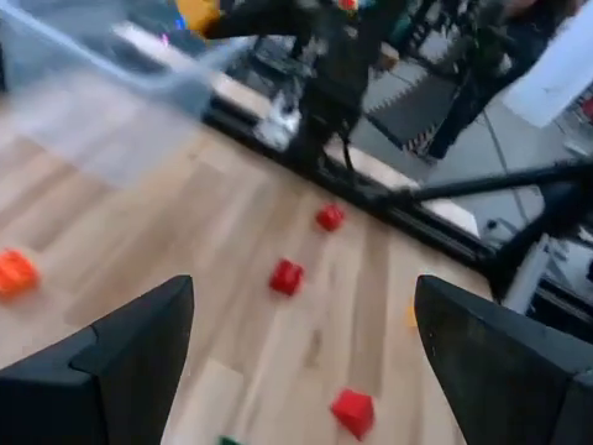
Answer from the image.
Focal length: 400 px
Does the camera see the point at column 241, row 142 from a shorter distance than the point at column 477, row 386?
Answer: No
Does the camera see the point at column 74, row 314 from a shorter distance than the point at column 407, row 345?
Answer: Yes
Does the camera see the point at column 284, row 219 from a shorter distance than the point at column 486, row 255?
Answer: Yes
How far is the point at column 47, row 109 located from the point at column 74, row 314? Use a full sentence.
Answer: The point at column 47, row 109 and the point at column 74, row 314 are 8.6in apart.
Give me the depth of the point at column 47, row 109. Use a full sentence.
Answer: Seen from the camera, the point at column 47, row 109 lies at a depth of 15.6in.
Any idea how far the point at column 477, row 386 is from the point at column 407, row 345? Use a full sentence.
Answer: The real-world distance between the point at column 477, row 386 and the point at column 407, row 345 is approximately 16.5in.
